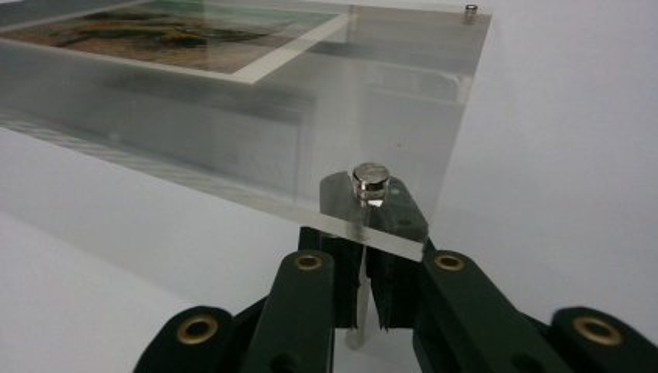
**Question:** Which lies at a shorter distance from the camera: the point at <41, 266> or the point at <559, 55>? Return JSON.
**Answer:** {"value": "point at <41, 266>"}

**Question:** Compute the depth of the point at <547, 188> in camera coordinates. Use metres. Return JSON.
**Answer:** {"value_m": 0.145}

**Question:** Along the viewing direction, how far away is the point at <478, 221>? Use metres. Return JSON.
**Answer:** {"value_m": 0.138}

**Question:** Tell me the distance from the viewpoint to the point at <151, 232>. Use metres. Return JSON.
**Answer:** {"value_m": 0.150}

**Question:** dist the point at <41, 266> to the point at <592, 159>? Use metres. Return JSON.
**Answer:** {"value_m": 0.248}

**Question:** Is the point at <592, 159> less than 0.07m away from where the picture was taken? Return JSON.
**Answer:** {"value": false}

